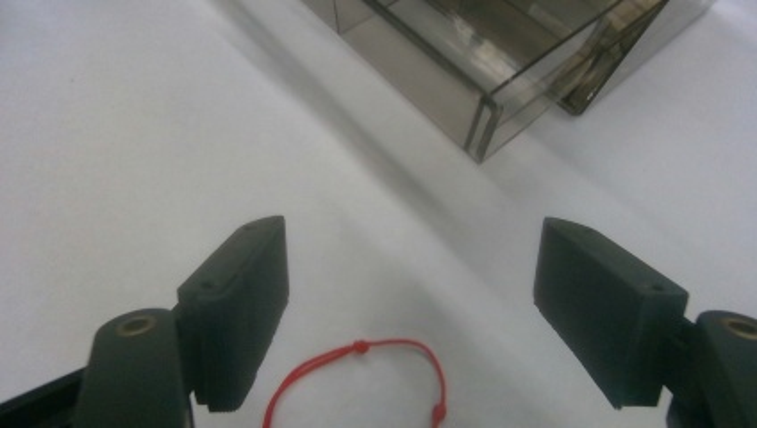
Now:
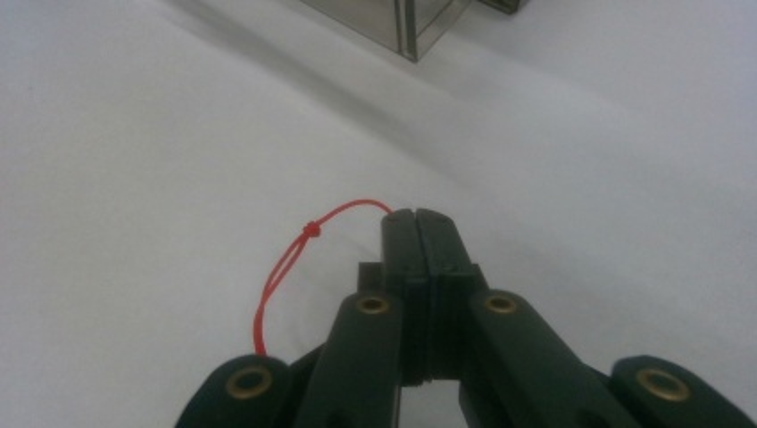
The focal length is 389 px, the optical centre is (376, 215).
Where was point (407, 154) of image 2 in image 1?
[449, 247]
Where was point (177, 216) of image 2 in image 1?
[197, 263]
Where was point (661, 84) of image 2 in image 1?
[718, 228]
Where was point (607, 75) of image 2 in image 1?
[665, 205]
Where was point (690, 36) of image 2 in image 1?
[752, 181]
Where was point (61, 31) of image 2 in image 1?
[115, 28]
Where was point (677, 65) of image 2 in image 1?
[736, 210]
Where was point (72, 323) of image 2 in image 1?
[60, 362]
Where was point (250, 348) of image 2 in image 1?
out of view
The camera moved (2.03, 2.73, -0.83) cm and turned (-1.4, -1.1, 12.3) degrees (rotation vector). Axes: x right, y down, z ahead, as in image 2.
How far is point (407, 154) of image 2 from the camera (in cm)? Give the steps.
In image 1: (449, 247)
Lens distortion: small
Without the rotation = (449, 247) rotated by (1.4, 1.1, -12.3) degrees = (461, 221)
Disparity in y = 221 - 154 = 67 px
Pixels from centre = 221 - 215 = 6 px
Depth = (focal length · move down - pixels from centre · move ahead) / disparity = (389 · 2.73 - 6 · (-0.83)) / 67 = (1061.97 - (-4.98)) / 67 = 1066.95 / 67 = 15.9 cm
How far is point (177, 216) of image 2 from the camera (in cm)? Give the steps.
In image 1: (197, 263)
Lens distortion: small
Without the rotation = (197, 263) rotated by (1.4, 1.1, -12.3) degrees = (220, 289)
Disparity in y = 289 - 216 = 73 px
Pixels from centre = 289 - 215 = 74 px
Depth = (focal length · move down - pixels from centre · move ahead) / disparity = (389 · 2.73 - 74 · (-0.83)) / 73 = (1061.97 - (-61.42)) / 73 = 1123.39 / 73 = 15.4 cm
